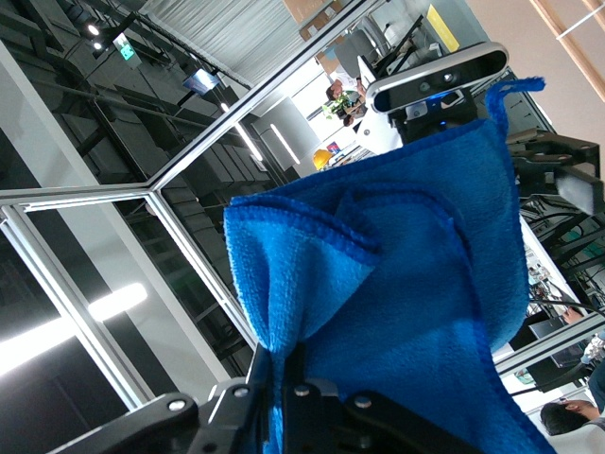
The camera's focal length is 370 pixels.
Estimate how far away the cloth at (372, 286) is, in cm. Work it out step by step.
True size ≈ 12.6 cm
Opposite edges: (240, 302), (526, 269)
Apparent size = √((526 − 240)² + (302 − 269)²) = 288 px
Depth = focal length × true size ÷ apparent size = 370 × 12.6 ÷ 288 = 16.2 cm
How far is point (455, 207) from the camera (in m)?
0.15
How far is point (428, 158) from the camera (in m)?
0.15
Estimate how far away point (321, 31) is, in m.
1.01
